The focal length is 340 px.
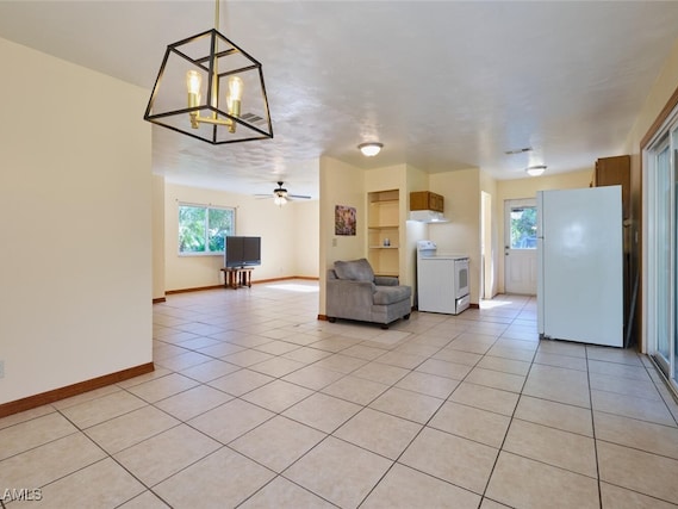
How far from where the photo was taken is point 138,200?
10.0 feet

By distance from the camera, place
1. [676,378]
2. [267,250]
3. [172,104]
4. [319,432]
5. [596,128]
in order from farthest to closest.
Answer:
[267,250] > [596,128] > [172,104] > [676,378] > [319,432]

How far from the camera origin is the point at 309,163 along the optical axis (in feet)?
19.1

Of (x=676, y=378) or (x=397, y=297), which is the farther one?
(x=397, y=297)

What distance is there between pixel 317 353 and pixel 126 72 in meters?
3.11

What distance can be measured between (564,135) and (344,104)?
3.02 metres

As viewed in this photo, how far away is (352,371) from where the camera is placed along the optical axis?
10.3 feet

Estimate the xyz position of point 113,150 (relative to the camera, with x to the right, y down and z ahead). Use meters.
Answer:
(-1.91, -0.88, 2.89)

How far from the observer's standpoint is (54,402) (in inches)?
101

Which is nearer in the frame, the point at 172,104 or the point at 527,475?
the point at 527,475

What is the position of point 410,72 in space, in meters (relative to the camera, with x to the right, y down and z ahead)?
(0.58, -1.49, 2.77)

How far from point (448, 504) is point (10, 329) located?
300 cm

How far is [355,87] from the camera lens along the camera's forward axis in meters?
3.02

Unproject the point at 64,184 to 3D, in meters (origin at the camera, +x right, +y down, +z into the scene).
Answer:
(-2.13, -0.54, 2.64)

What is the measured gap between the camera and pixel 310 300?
7.18 m

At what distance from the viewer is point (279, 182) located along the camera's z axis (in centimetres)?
755

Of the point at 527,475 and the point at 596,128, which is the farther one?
the point at 596,128

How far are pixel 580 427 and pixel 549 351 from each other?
1727mm

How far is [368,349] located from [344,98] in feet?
8.66

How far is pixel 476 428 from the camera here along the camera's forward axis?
2.16m

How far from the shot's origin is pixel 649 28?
223 cm

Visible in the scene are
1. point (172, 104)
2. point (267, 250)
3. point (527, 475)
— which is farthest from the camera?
point (267, 250)

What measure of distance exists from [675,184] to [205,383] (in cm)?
427
